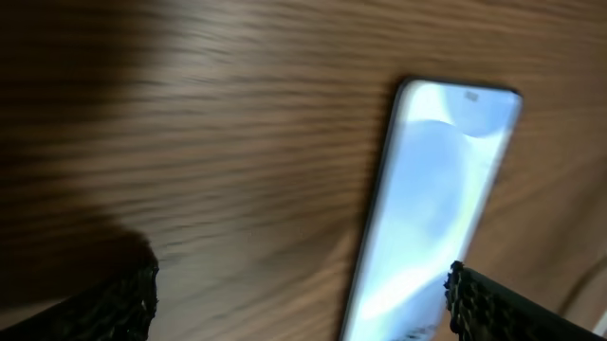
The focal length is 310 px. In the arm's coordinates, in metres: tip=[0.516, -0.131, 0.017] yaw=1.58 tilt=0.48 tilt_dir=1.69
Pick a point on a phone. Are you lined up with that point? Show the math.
Phone: at (453, 117)
Going straight down, the gripper lands at: (272, 239)
Error right in the image ≈ 0.077 m
Error up in the image ≈ 0.040 m
Image right, in the arm's axes = (cos(yaw), sin(yaw)) = (cos(1.58), sin(1.58)) = (-0.009, 1.000)
Image up, in the arm's axes = (-sin(yaw), cos(yaw)) = (-1.000, -0.009)
Move = error right × image right + error up × image up = 0.077 × (-0.009, 1.000) + 0.040 × (-1.000, -0.009) = (-0.041, 0.077) m
Goal = tip + move = (0.516, -0.131) + (-0.041, 0.077) = (0.475, -0.054) m
Distance to move = √((-0.041)² + 0.077²) = 0.087 m
Lined up (within 0.02 m)? 0.087 ≥ 0.02, so no
